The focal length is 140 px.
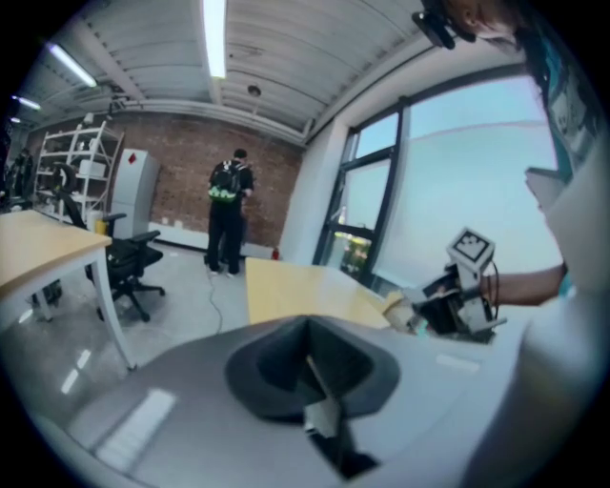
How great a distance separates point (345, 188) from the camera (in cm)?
189.7

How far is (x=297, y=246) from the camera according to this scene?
1969 mm

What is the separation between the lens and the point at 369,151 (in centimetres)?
154.3

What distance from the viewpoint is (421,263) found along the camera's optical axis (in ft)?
2.79

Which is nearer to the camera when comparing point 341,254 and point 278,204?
point 341,254

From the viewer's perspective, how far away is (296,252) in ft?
6.43

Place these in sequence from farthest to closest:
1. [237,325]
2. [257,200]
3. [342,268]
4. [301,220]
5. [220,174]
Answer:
[257,200]
[301,220]
[342,268]
[220,174]
[237,325]

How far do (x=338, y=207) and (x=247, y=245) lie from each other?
189.1 cm

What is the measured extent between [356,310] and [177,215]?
10.312ft

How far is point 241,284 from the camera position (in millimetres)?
1813

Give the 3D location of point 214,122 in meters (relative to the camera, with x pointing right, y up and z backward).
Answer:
(-1.757, 2.320, -1.959)

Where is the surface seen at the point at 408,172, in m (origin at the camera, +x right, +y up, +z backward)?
(0.880, 0.620, -1.025)

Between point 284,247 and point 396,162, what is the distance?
6.910ft

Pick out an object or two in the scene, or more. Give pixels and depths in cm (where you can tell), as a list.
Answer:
- office chair (129, 262)
- backpack (226, 179): 136.6 cm

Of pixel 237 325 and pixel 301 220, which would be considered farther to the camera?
pixel 301 220

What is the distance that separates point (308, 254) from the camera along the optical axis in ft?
6.61

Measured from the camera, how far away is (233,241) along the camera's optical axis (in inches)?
71.98

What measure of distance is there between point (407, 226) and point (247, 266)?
45.73 inches
